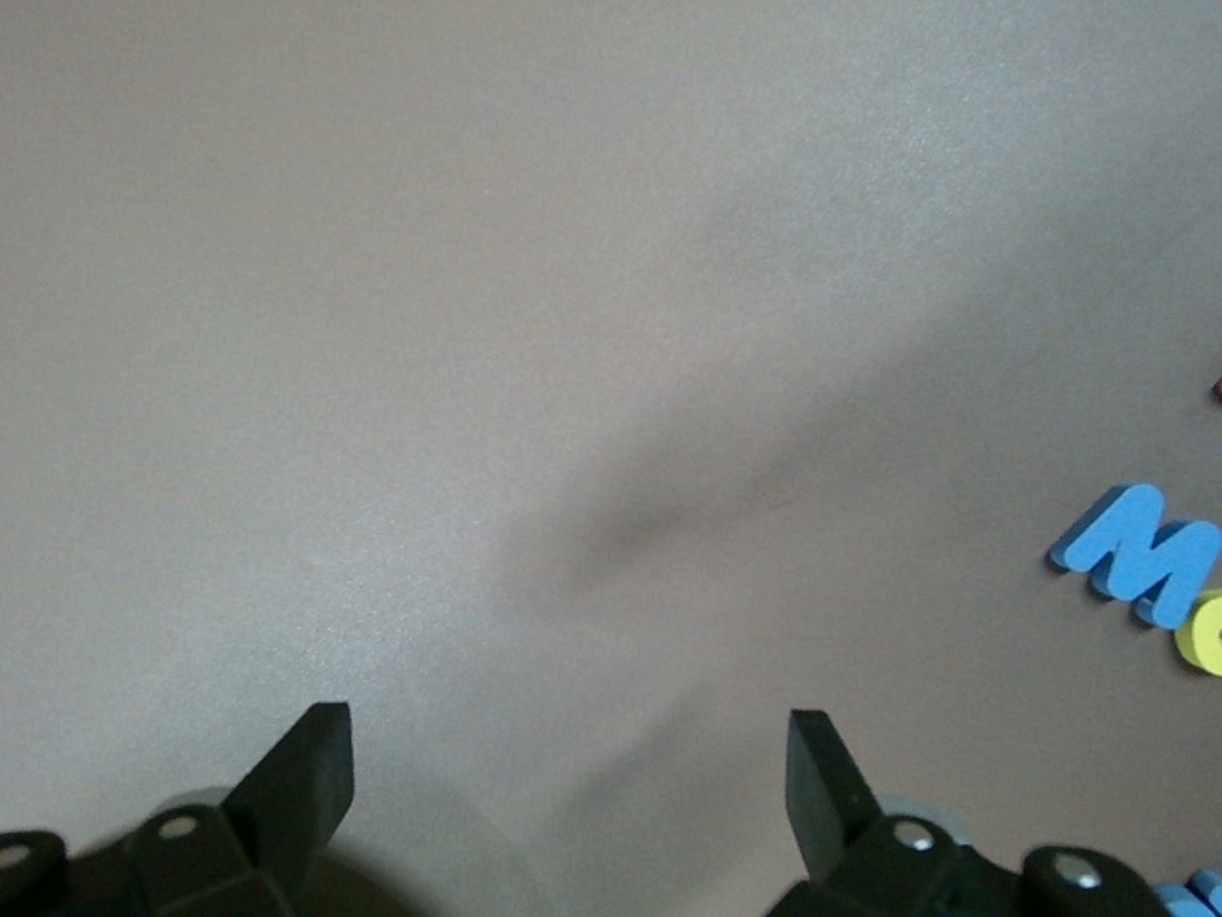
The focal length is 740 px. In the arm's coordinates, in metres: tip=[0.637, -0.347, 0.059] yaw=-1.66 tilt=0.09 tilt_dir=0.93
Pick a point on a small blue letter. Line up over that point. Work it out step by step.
Small blue letter: at (1148, 564)
Going straight down, the gripper lands at: (599, 659)
Error right in the picture ≈ 0.157 m
Error up in the picture ≈ 0.030 m
Picture right, in the arm's axes = (cos(yaw), sin(yaw)) = (cos(-1.66), sin(-1.66)) = (-0.089, -0.996)
Picture up, in the arm's axes = (-sin(yaw), cos(yaw)) = (0.996, -0.089)
Move = error right × picture right + error up × picture up = 0.157 × (-0.089, -0.996) + 0.030 × (0.996, -0.089) = (0.016, -0.159) m
Target = tip + move = (0.637, -0.347) + (0.016, -0.159) = (0.653, -0.506) m
Distance to move = √(0.016² + (-0.159)²) = 0.160 m
Already lined up (within 0.02 m)? 0.160 ≥ 0.02, so no
